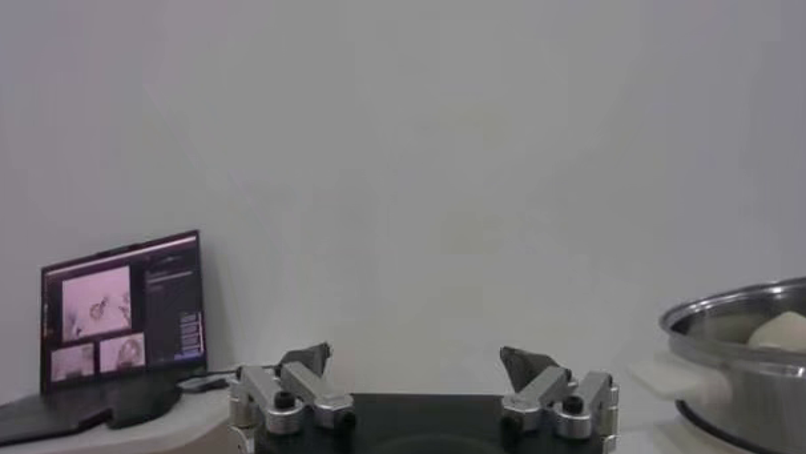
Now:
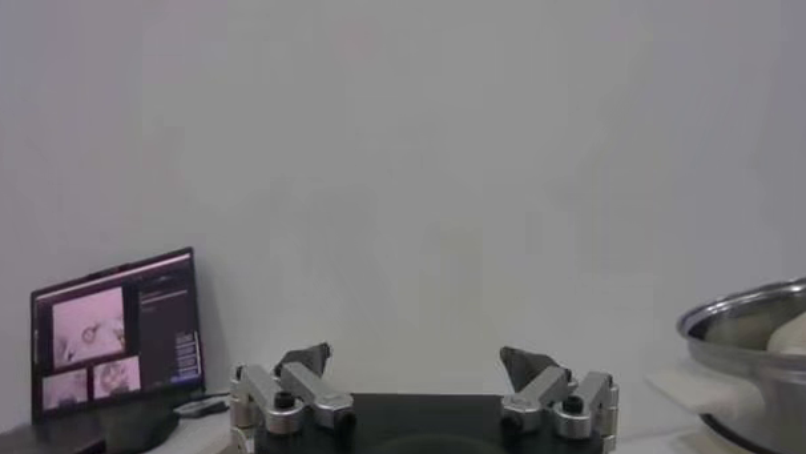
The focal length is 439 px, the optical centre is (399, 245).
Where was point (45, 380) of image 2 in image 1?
[54, 353]
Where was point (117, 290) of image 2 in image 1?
[125, 269]
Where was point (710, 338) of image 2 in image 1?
[692, 334]
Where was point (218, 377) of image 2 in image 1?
[220, 356]
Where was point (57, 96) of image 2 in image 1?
[72, 78]
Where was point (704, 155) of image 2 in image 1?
[702, 157]
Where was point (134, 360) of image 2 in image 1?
[140, 336]
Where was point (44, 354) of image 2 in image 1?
[53, 328]
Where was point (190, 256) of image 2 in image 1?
[196, 238]
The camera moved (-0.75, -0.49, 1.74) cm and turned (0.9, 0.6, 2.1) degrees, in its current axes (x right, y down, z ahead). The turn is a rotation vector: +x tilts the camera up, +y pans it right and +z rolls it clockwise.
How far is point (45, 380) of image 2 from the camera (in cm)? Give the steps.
Match in image 1: (54, 353)
Lens distortion: small
Corrected for the turn = (54, 353) rotated by (-0.9, -0.6, -2.1) degrees = (49, 374)
Parallax in y = 374 − 380 = -6 px, too small to triangulate
Estimated depth ≈ 80.0 cm
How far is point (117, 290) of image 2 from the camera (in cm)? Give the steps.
Match in image 1: (125, 269)
Lens distortion: small
Corrected for the turn = (125, 269) rotated by (-0.9, -0.6, -2.1) degrees = (119, 286)
Parallax in y = 286 − 290 = -4 px, too small to triangulate
Estimated depth ≈ 79.7 cm
